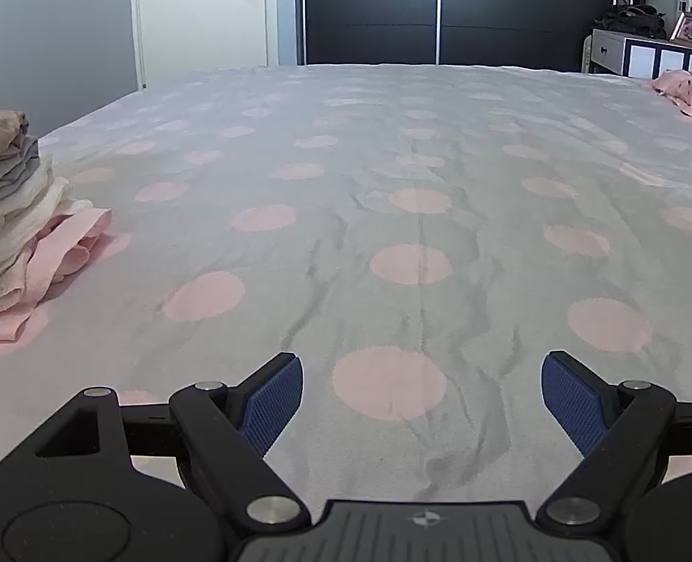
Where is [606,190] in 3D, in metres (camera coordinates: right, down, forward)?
(0.337, -0.116, 0.596)

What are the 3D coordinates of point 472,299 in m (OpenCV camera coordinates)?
(0.101, 0.016, 0.399)

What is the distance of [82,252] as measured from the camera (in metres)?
0.464

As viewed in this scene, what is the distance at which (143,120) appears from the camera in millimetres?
1044

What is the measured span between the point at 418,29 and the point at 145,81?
61.63 inches

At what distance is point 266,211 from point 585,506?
20.81 inches

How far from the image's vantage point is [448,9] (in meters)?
2.227

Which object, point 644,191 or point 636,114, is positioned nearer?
point 644,191

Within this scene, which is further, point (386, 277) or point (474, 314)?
point (386, 277)

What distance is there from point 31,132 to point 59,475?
2305 millimetres

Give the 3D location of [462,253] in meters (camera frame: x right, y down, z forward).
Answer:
(0.108, -0.025, 0.465)

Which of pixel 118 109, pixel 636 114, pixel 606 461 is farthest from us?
pixel 118 109

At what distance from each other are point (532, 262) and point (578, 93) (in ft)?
3.114

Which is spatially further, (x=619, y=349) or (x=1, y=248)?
(x=1, y=248)

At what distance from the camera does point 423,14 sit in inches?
89.23

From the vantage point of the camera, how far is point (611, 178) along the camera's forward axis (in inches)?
24.99

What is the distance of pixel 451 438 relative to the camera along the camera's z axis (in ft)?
0.911

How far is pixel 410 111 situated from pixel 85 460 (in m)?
0.984

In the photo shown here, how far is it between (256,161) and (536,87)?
33.80 inches

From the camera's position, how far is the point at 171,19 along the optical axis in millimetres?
2417

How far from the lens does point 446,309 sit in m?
0.391

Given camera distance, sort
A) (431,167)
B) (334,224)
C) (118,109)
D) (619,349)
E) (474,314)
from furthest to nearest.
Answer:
(118,109) > (431,167) > (334,224) > (474,314) > (619,349)

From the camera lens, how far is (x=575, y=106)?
1.037 m
